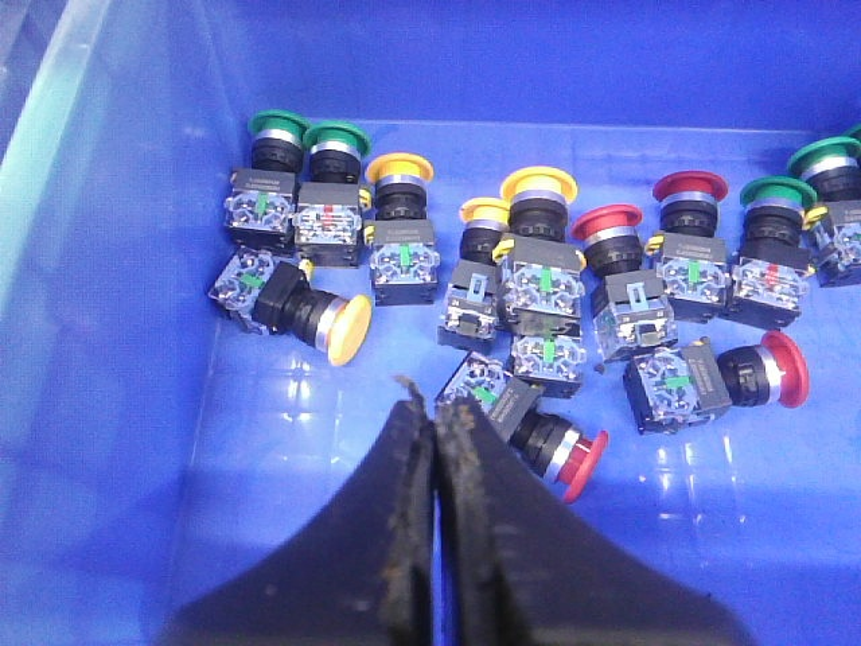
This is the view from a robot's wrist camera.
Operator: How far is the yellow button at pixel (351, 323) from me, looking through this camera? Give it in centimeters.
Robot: Close to 32.9 cm.
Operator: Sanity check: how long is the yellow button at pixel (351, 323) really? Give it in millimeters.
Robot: It measures roughly 38 mm.
